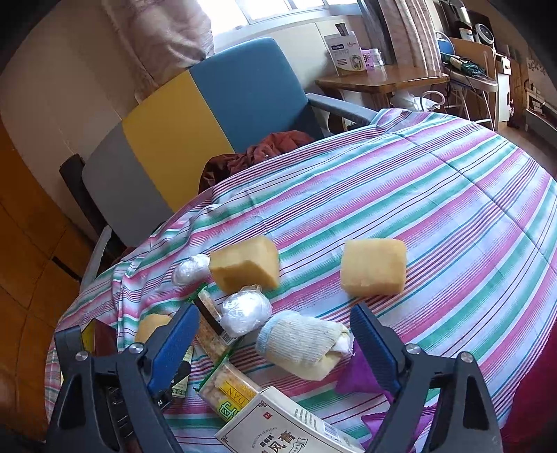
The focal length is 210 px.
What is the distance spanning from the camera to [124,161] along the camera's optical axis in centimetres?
73.8

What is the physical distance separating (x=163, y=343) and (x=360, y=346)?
0.303ft

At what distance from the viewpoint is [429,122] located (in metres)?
0.347

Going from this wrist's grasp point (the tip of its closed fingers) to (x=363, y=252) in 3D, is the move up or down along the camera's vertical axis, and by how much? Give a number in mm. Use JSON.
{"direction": "up", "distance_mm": 28}

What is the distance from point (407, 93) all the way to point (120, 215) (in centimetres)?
143.9

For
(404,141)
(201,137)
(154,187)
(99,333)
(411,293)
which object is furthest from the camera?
(154,187)

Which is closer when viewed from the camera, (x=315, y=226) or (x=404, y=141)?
(x=315, y=226)

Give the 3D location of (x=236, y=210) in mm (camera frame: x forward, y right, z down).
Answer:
(370, -66, -58)

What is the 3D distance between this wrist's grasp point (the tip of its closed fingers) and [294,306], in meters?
0.108

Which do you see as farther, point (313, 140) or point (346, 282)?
point (313, 140)

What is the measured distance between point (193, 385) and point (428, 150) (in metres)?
0.523

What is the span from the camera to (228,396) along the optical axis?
0.533ft

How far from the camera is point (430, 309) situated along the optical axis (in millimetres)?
162

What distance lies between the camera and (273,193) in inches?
14.69

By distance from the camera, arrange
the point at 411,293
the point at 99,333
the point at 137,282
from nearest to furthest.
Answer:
the point at 411,293 < the point at 99,333 < the point at 137,282

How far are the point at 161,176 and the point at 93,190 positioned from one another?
428mm

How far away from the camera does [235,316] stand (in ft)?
0.613

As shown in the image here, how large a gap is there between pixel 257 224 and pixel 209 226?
0.093 m

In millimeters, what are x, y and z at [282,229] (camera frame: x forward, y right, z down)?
(312, 13, -21)

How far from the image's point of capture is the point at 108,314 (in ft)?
1.194

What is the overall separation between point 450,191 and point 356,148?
20.6cm

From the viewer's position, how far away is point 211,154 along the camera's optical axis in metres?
0.796

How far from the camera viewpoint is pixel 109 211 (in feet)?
2.755

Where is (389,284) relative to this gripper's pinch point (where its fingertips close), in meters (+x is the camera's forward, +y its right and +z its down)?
(0.041, 0.103, 0.000)

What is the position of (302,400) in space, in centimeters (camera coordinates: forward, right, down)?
(15.9, 2.7, 14.6)

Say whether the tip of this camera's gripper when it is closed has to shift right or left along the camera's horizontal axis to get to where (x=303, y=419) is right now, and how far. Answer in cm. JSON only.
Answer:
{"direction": "right", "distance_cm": 1.8}

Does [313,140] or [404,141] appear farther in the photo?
[313,140]
